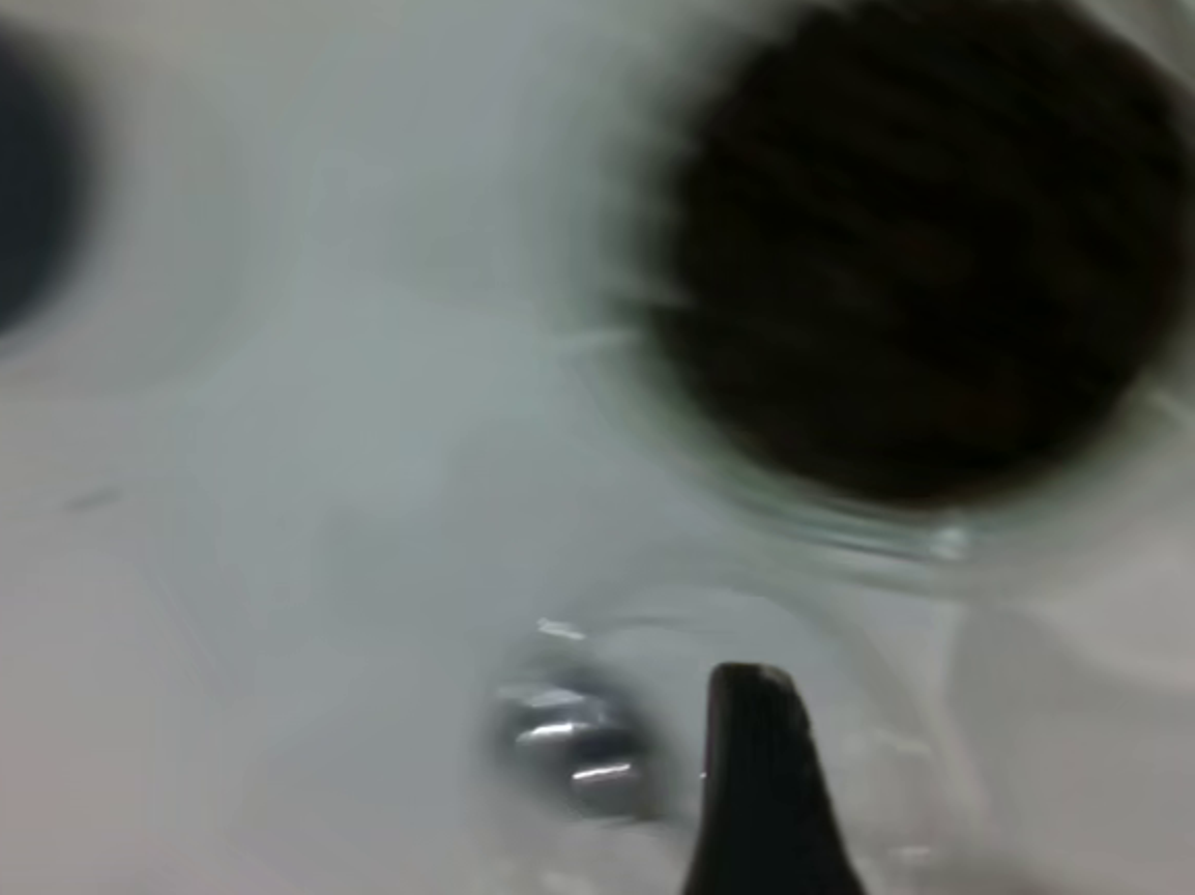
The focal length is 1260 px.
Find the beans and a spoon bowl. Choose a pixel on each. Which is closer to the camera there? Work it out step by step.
Beans: at (928, 235), depth ≈ 23.0 cm
Spoon bowl: at (564, 742), depth ≈ 25.3 cm
Depths: 23.0 < 25.3
Answer: beans
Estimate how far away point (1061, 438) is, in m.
0.22
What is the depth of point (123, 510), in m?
0.31
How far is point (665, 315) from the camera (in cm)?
25.0
